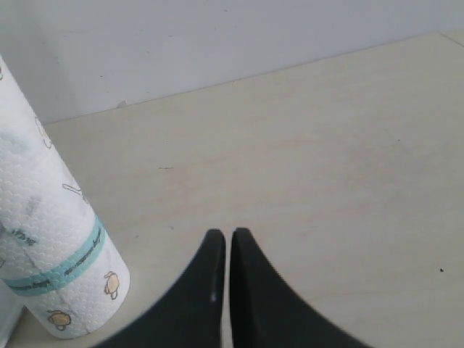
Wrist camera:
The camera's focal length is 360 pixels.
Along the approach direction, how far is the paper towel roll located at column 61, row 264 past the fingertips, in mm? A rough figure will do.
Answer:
Approximately 125 mm.
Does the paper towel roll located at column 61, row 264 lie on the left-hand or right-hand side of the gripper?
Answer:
I'm going with left.
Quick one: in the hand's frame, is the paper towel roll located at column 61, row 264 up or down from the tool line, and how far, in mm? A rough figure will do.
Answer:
It's 96 mm down.
